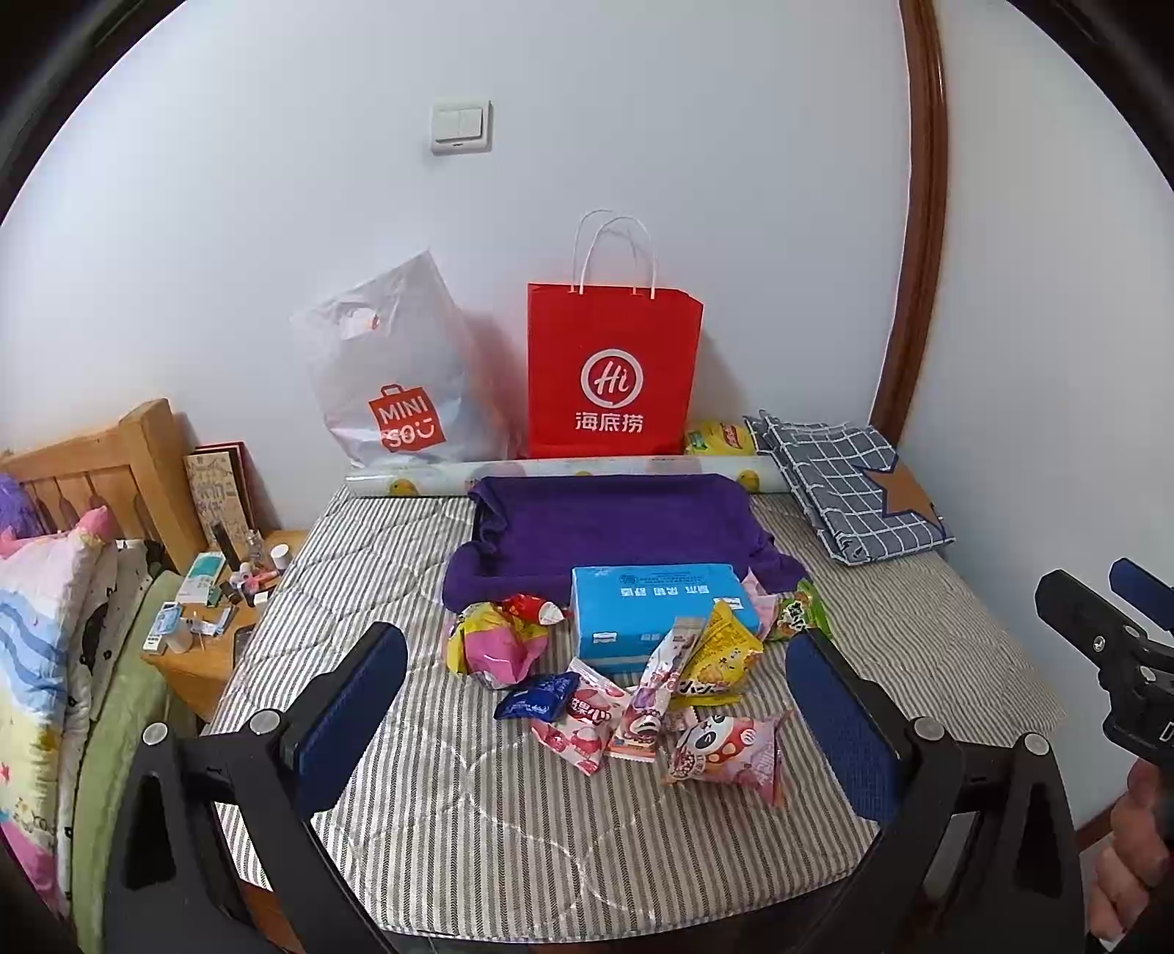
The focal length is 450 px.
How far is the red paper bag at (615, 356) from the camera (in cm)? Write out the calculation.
Actual size ≈ 22.8 cm
Endpoints: (527, 358), (695, 356)
Size in pixels = √((695 - 527)² + (358 - 356)²) = 168 px
Distance from the camera = focal length · actual size / size in pixels = 450 · 22.8 / 168 = 61.1 cm
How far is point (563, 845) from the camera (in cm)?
23.7
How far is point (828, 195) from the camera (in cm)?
55.8
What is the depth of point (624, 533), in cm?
55.1
